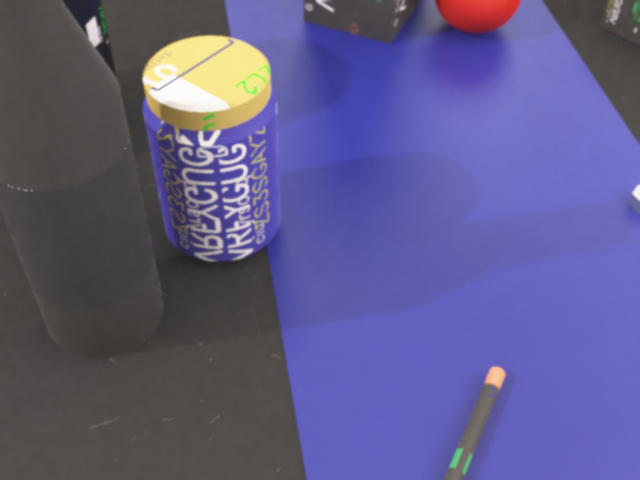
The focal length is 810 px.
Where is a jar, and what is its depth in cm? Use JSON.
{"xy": [214, 146], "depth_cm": 38.1}
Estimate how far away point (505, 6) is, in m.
0.572
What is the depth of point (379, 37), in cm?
59.4
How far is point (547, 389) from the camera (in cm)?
39.4
